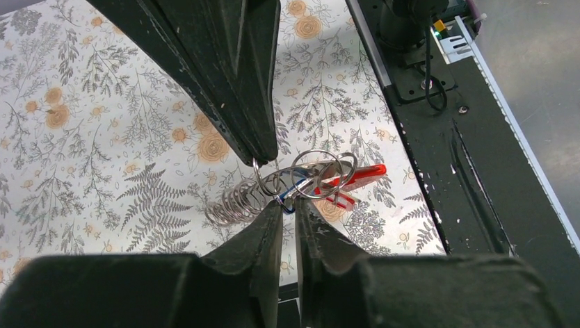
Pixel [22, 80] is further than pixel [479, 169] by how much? 0.149 m
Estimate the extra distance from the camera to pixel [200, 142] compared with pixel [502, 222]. 0.088 m
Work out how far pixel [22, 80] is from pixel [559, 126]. 0.773 m
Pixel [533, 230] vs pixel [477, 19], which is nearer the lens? pixel [533, 230]
